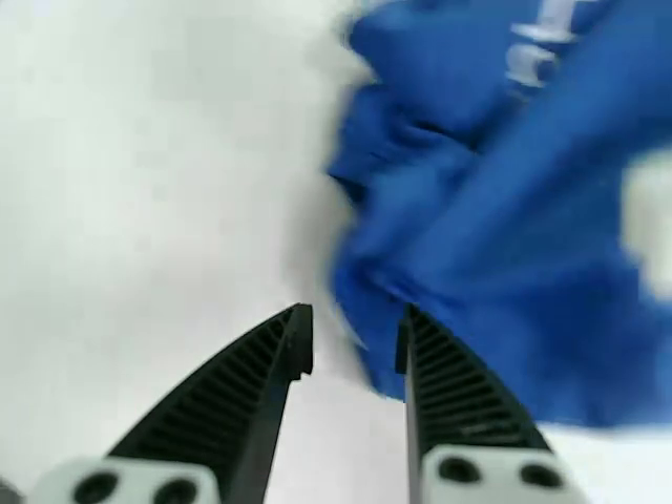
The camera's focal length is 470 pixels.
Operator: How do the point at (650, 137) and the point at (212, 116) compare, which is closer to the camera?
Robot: point at (650, 137)
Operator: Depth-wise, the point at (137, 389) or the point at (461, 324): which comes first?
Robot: point at (461, 324)
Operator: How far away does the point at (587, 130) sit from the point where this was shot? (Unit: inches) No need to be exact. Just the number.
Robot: 6
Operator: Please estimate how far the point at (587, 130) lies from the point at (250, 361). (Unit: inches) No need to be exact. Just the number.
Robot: 5
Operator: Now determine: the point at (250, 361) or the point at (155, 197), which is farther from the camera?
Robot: point at (155, 197)
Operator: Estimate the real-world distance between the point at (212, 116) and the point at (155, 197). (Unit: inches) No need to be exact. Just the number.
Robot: 2
